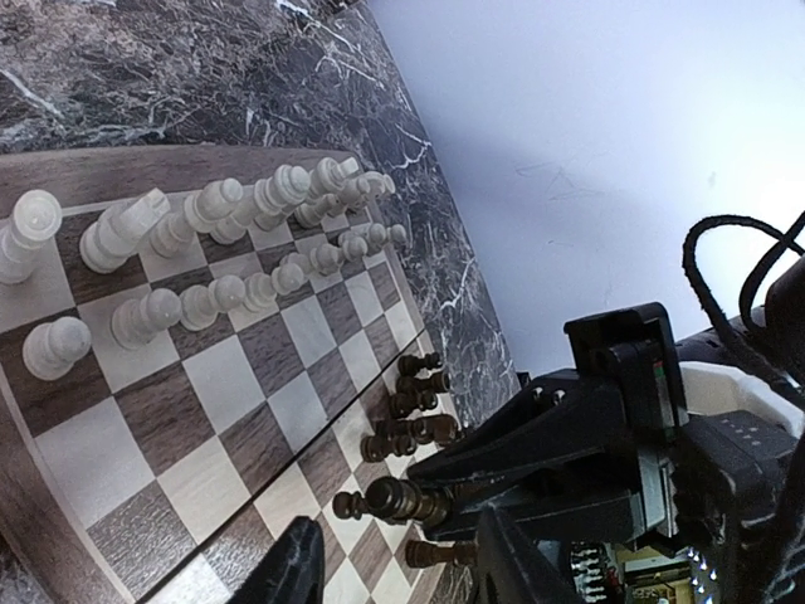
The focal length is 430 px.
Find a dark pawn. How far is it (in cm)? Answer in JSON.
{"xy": [409, 364], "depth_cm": 27.4}
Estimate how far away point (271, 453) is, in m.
0.164
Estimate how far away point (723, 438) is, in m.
0.077
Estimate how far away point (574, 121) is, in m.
0.569
